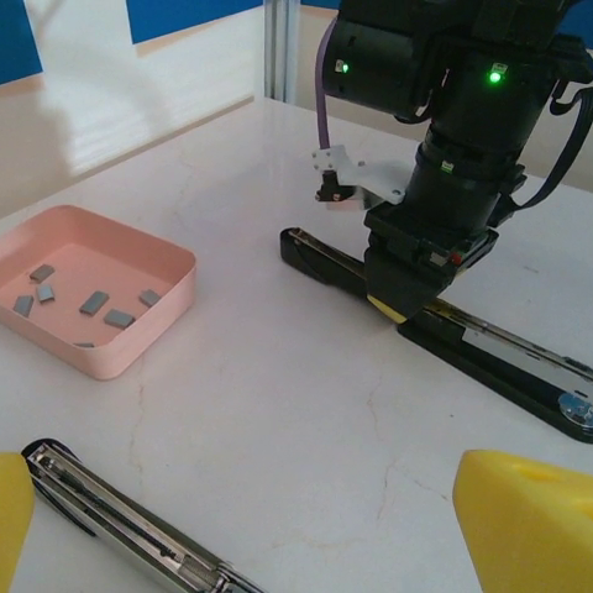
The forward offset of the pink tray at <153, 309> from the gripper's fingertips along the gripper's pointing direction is 25.7 centimeters.
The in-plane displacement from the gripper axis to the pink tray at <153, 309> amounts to 6.4 centimeters to the left and 9.6 centimeters down.
